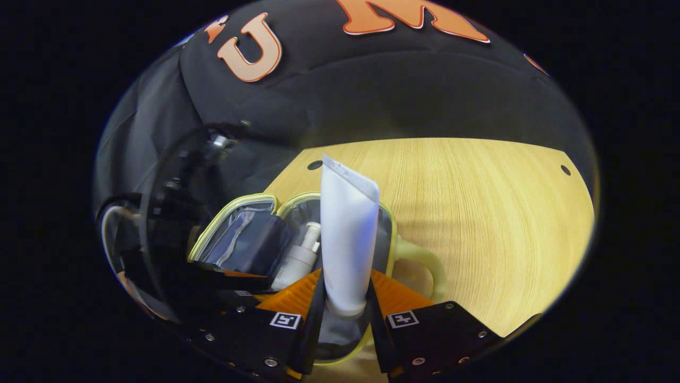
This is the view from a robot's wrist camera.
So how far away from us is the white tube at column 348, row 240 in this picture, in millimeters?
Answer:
Maybe 85 mm.
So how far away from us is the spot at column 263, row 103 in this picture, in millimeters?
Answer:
Maybe 428 mm.
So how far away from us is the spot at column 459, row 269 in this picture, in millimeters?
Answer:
Maybe 170 mm.
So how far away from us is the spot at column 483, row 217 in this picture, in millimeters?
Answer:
Maybe 204 mm.
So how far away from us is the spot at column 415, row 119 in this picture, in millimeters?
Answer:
Maybe 392 mm.
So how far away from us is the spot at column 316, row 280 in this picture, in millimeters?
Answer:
Maybe 120 mm.
